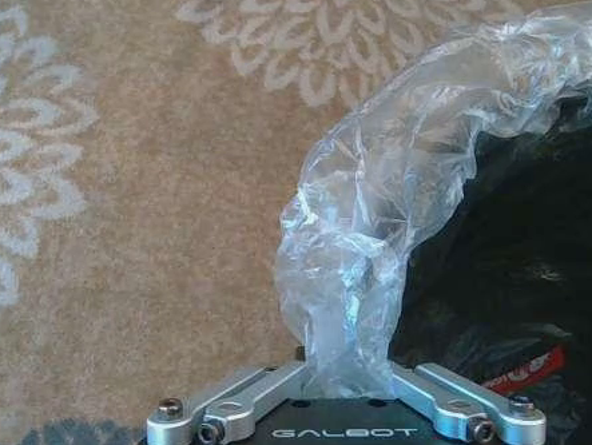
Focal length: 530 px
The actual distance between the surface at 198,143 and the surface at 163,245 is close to 12cm.
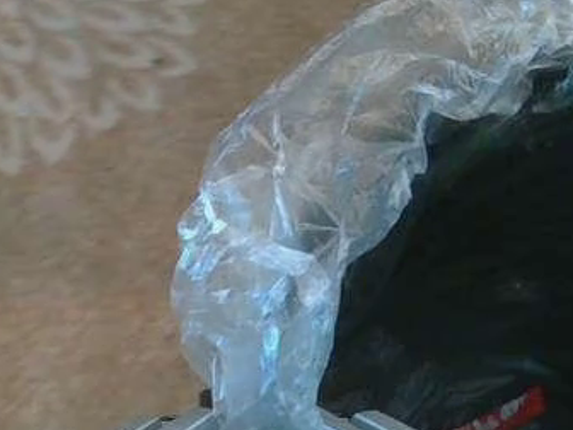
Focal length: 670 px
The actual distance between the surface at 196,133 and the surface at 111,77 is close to 10cm.
